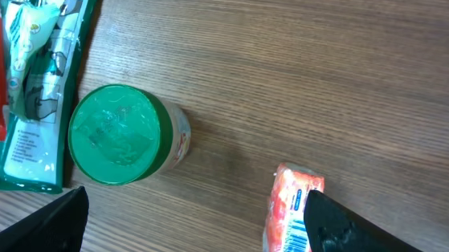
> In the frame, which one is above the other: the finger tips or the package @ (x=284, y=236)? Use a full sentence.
The finger tips appear above the package @ (x=284, y=236) in the frame.
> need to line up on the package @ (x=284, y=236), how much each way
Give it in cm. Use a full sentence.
To line the gripper up with the package @ (x=284, y=236), it should move 5.7 cm to the right and 7.3 cm down.
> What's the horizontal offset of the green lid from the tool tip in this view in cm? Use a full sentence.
To line the gripper up with the green lid, it needs to move 4.8 cm to the left.
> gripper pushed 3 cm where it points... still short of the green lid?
Yes
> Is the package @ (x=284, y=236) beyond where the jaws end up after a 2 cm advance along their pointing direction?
Yes
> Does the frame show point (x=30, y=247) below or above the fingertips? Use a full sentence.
Point (x=30, y=247) appears below the fingertips in the frame.
